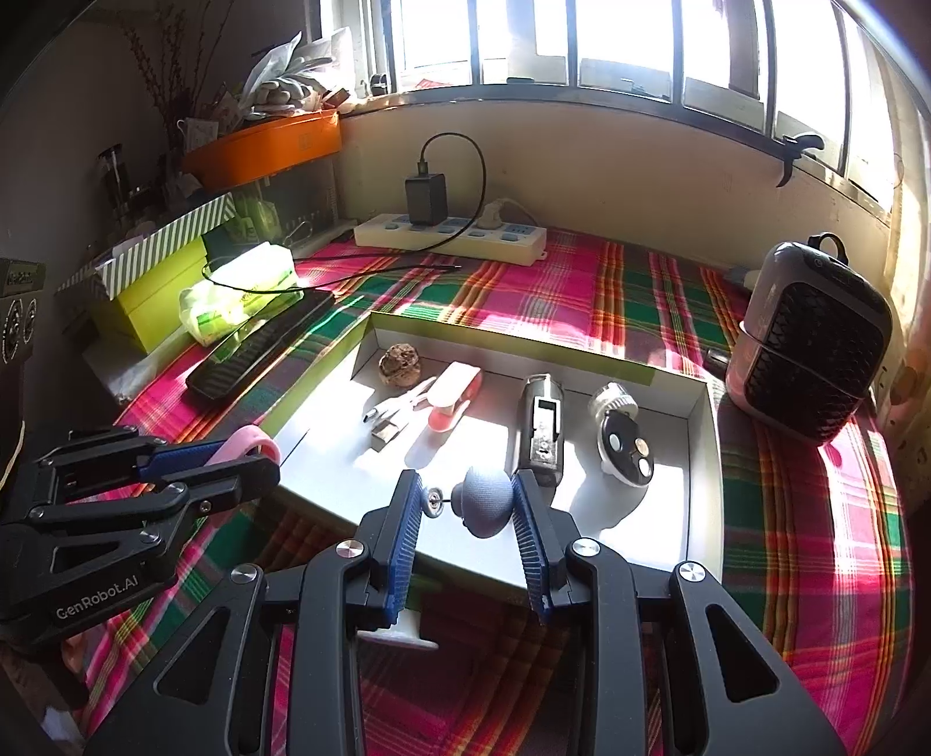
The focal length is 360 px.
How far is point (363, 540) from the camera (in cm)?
8.2
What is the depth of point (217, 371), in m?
0.261
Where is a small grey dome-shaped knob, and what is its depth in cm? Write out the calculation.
Location: (486, 503)
Endpoints: (464, 525), (507, 474)
Size in the image = √((507 - 464)² + (525 - 474)²) = 67 px
True size ≈ 2.1 cm
Distance from the camera = focal length × true size / size in the image = 360 × 2.1 / 67 = 11.3 cm
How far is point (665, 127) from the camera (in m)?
0.309
